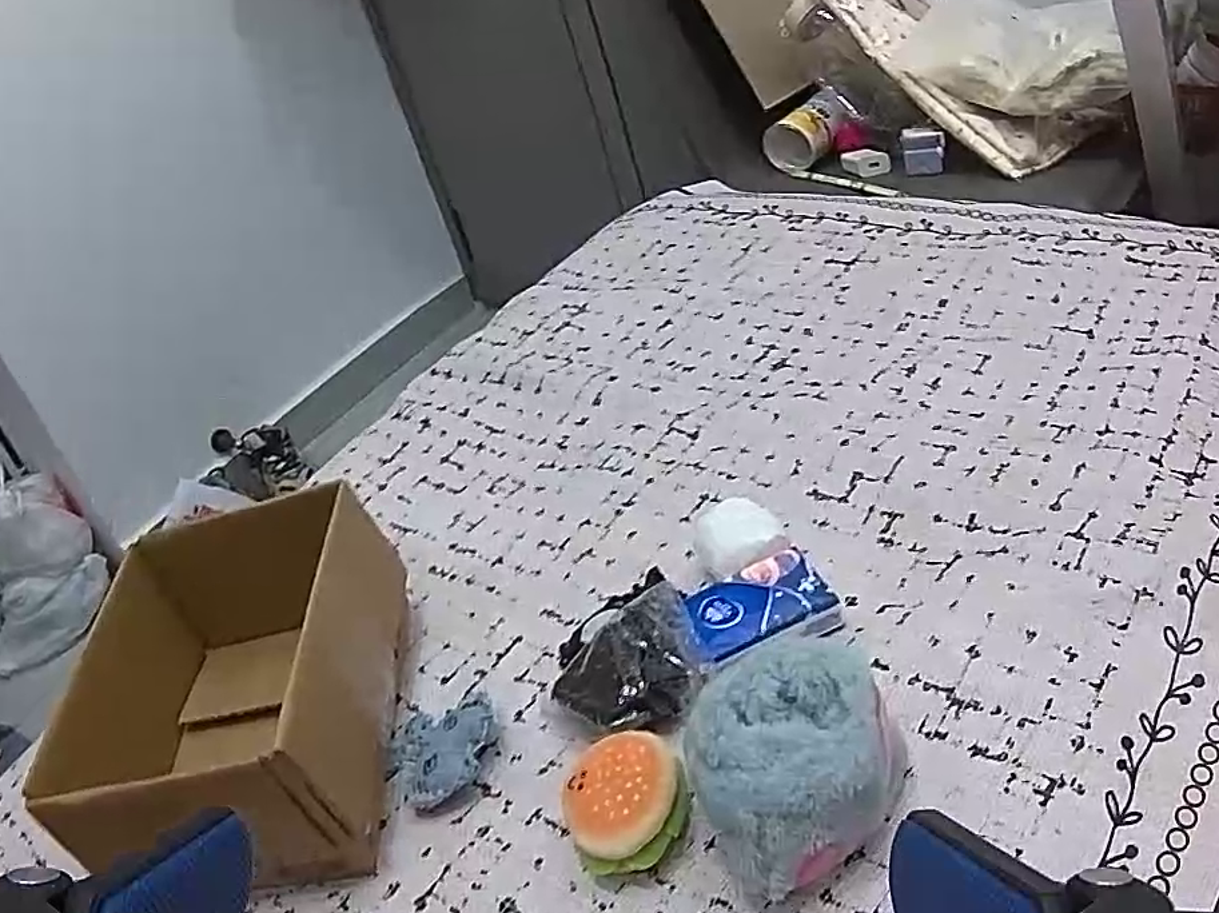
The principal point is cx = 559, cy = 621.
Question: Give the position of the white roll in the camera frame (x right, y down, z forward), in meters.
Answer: 0.083, -0.017, 0.486

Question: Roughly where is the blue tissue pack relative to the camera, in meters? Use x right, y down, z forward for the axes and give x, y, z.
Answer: 0.089, 0.019, 0.449

